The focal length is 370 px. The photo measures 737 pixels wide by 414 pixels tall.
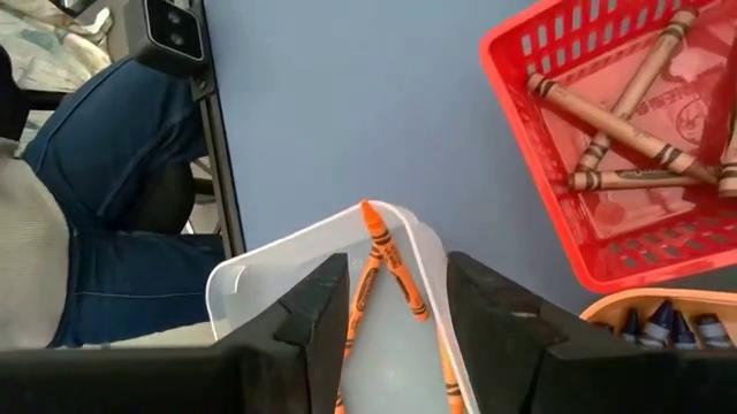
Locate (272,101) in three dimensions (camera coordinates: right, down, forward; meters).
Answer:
(-0.070, -0.078, 0.280)

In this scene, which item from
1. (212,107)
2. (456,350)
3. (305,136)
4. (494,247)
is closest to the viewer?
(456,350)

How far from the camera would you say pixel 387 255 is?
0.591 feet

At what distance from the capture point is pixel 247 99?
29.1cm

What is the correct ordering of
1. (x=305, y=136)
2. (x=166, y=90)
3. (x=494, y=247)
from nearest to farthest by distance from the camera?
1. (x=494, y=247)
2. (x=305, y=136)
3. (x=166, y=90)

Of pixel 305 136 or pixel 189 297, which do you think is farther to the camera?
pixel 189 297

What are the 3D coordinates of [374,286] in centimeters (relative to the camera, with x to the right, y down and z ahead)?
(0.5, 5.0, 23.6)

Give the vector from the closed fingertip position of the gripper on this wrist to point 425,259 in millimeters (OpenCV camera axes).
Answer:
(15, 4, 55)

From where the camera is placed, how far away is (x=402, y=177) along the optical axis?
0.233 meters

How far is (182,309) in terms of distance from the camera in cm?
70.8

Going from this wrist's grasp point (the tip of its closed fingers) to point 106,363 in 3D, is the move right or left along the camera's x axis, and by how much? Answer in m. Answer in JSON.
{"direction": "left", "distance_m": 0.035}

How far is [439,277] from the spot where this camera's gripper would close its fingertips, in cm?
7.4

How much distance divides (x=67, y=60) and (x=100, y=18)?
26.3cm

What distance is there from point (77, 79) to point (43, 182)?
1.411m

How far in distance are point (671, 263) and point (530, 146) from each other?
6.2 cm

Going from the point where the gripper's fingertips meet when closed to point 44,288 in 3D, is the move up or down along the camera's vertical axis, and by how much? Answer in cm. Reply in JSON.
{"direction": "down", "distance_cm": 10.6}

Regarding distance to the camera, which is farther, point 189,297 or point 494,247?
point 189,297

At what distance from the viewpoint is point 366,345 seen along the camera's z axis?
0.777 ft

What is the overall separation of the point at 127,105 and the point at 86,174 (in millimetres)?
133

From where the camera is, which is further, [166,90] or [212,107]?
[166,90]

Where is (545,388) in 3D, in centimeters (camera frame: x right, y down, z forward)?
(2.9, 2.9, 6.0)

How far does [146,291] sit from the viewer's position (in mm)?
658

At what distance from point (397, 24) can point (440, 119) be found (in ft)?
0.226

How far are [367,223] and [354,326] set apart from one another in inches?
3.85

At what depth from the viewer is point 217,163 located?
301 millimetres

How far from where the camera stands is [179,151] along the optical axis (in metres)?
0.647

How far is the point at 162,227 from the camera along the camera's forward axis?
70.0 cm
